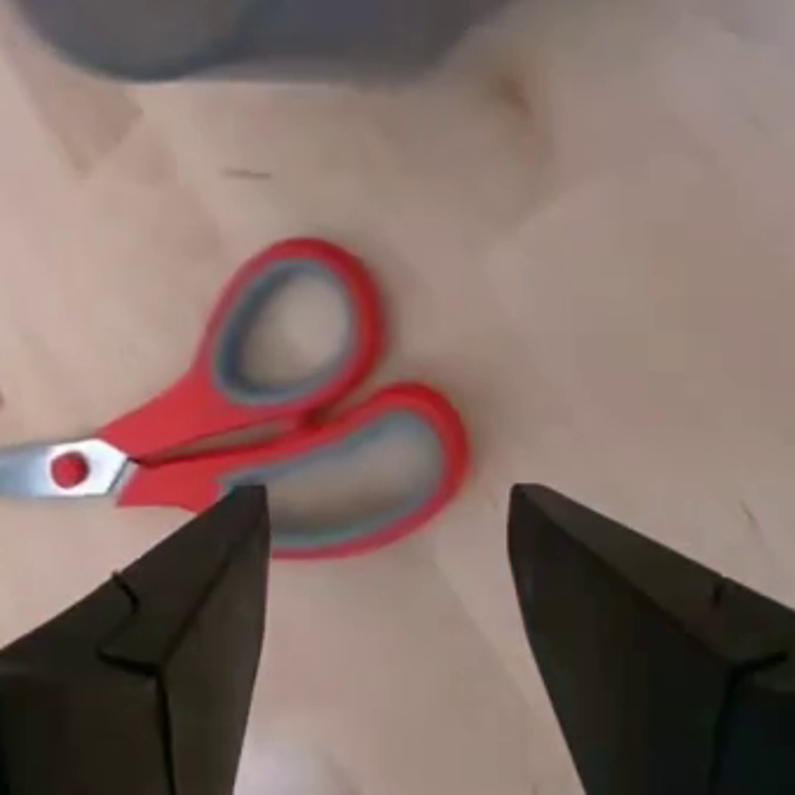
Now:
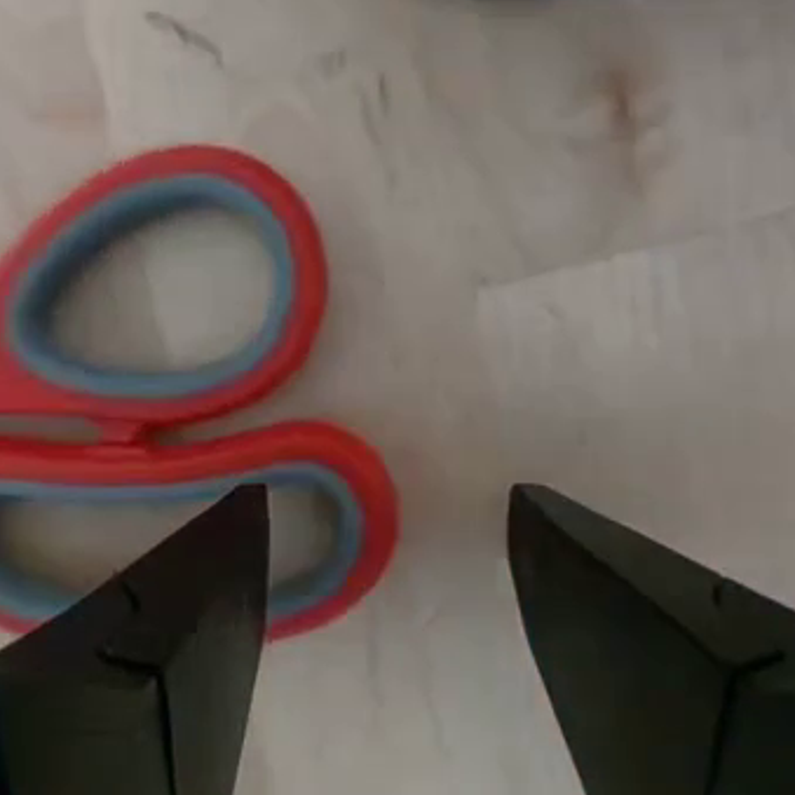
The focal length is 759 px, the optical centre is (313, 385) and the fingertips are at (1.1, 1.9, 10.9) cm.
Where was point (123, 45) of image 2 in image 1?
[217, 193]
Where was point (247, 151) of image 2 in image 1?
[304, 234]
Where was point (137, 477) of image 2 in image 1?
[313, 442]
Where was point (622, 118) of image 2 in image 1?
[519, 109]
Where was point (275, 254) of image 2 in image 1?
[337, 289]
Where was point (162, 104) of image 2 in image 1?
[250, 220]
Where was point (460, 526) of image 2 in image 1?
[521, 418]
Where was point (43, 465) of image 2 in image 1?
[259, 455]
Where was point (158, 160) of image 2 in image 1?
[260, 259]
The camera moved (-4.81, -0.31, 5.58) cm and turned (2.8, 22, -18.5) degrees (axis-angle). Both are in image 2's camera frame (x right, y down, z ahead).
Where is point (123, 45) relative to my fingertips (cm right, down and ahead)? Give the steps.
Match in image 1: (217, 193)
Lens distortion: small
Without the rotation = (217, 193) rotated by (-2.8, -22, 18.5) degrees = (-30, 139)
Shift in x = -30 − 123 = -153 px
Pixels from centre = -30 − 313 = -343 px
Depth = (focal length × move right − pixels from centre × move ahead) / shift = (759 × (-4.81) − (-343) × 5.58) / (-153) = (-3650.79 − (-1913.94)) / (-153) = -1736.85 / (-153) = 11.4 cm
Right of the camera = (x − centre x) × depth / focal length = (123 − 313) × 11.4 / 759 = -2.9 cm
Down from the camera = (y − centre y) × depth / focal length = (45 − 385) × 11.4 / 759 = -5.1 cm
Offset = (right, down, depth) − fingertips = (-2.9, -5.1, 11.4) − (1.1, 1.9, 10.9) = (-4.0, -7.0, 0.5) cm
Between the fingers? no
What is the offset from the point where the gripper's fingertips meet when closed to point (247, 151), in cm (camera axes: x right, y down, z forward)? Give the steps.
Match in image 1: (304, 234)
Lens distortion: small
Without the rotation = (304, 234) rotated by (-2.8, -22, 18.5) degrees = (51, 219)
Shift in x = 51 − 247 = -196 px
Pixels from centre = 51 − 313 = -262 px
Depth = (focal length × move right − pixels from centre × move ahead) / shift = (759 × (-4.81) − (-262) × 5.58) / (-196) = (-3650.79 − (-1461.96)) / (-196) = -2188.83 / (-196) = 11.2 cm
Right of the camera = (x − centre x) × depth / focal length = (247 − 313) × 11.2 / 759 = -1.0 cm
Down from the camera = (y − centre y) × depth / focal length = (151 − 385) × 11.2 / 759 = -3.5 cm
Offset = (right, down, depth) − fingertips = (-1.0, -3.5, 11.2) − (1.1, 1.9, 10.9) = (-2.1, -5.4, 0.3) cm
Between the fingers? no
